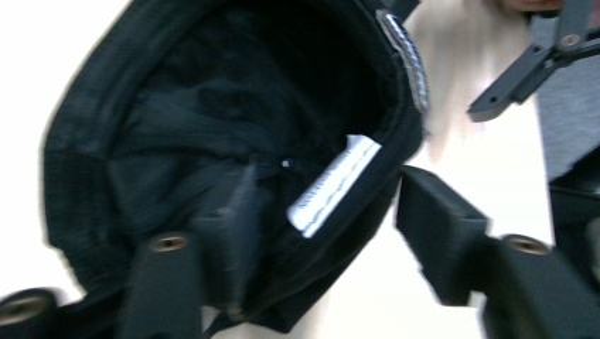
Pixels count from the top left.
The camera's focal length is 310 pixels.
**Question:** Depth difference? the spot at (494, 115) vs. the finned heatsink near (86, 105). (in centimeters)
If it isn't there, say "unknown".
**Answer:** unknown

**Question:** Quick one: depth of the white fabric label in centimeters? If it isn't there, say "unknown".
**Answer:** 10.8 cm

**Question:** Guess how far the spot at (520, 20) is from the lens. (in centimeters)
**Answer:** 23.4 cm

